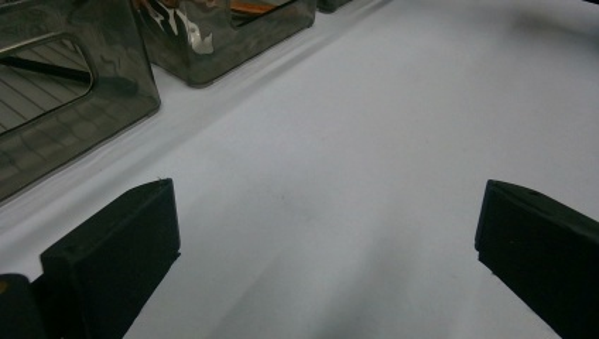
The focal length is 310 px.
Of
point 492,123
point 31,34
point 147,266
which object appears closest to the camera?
point 147,266

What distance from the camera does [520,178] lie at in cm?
18.5

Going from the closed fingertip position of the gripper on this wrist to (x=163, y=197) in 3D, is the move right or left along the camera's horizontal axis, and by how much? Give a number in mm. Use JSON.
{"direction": "left", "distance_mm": 46}

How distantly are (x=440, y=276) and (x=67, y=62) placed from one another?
267mm

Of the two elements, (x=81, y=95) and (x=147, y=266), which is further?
(x=81, y=95)

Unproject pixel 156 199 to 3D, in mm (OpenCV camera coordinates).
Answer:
(-36, 8, 78)

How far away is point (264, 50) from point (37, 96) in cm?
15.8

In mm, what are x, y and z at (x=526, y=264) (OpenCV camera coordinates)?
(53, 22, 70)

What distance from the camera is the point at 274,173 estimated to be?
16.9 centimetres

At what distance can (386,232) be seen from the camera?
15.1 cm

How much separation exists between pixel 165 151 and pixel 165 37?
0.259ft

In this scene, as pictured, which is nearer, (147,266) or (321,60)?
(147,266)

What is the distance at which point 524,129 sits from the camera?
21.8 cm

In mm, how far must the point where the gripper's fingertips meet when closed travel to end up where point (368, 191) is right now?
62

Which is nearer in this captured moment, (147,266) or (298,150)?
(147,266)

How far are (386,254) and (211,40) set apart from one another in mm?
166

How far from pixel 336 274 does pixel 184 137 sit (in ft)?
0.380

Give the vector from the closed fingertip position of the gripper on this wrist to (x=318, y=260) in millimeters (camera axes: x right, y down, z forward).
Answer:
(-1, 35, 26)

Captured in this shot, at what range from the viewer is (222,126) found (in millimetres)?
190

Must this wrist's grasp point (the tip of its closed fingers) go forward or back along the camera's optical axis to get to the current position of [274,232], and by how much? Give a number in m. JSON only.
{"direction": "forward", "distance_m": 0.033}

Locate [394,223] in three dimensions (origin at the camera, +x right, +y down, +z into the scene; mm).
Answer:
(49, 28, 155)

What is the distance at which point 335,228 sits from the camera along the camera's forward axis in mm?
150

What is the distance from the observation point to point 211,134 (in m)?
0.184

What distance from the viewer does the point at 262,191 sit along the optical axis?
0.161 m

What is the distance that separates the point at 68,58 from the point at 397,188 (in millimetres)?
239

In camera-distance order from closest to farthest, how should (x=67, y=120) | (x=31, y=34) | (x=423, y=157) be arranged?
1. (x=31, y=34)
2. (x=67, y=120)
3. (x=423, y=157)

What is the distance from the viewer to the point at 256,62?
0.240 meters
